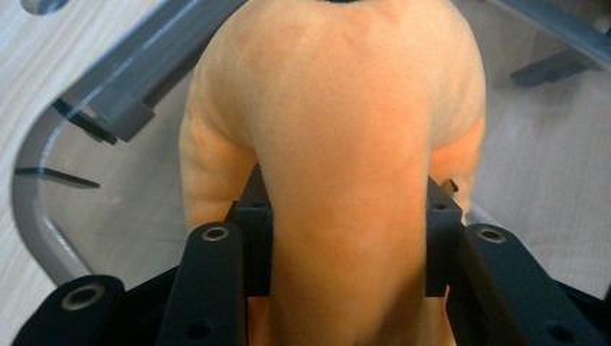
- estimated depth of the surface at 391,214: 7.1 cm
- distance between the surface at 378,18 and the plush located at 346,160: 3.6 cm
- more distant of the surface at 91,202 / the plush located at 346,160: the surface at 91,202
- the surface at 444,176 rearward offset from the surface at 278,94: 3.5 cm
- more distant: the surface at 502,45 or the surface at 378,18: the surface at 502,45
- the surface at 541,159 camera range: 21.9 cm
